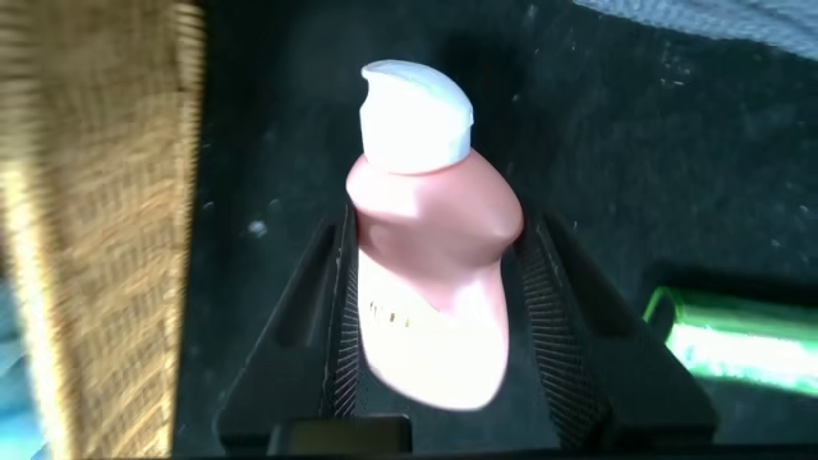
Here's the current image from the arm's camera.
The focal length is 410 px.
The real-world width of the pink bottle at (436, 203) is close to 0.04 meters.
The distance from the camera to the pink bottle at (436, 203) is 0.10 meters.
